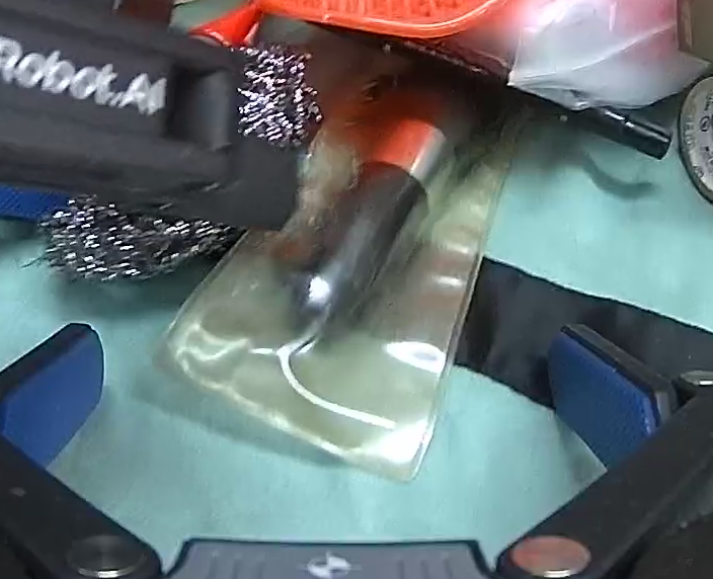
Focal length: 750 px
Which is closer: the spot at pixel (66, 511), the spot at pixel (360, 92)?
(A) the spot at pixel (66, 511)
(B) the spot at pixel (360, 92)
(A)
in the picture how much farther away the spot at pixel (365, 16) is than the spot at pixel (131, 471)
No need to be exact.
0.03 m.
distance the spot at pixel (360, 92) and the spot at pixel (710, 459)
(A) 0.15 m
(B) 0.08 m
(A)
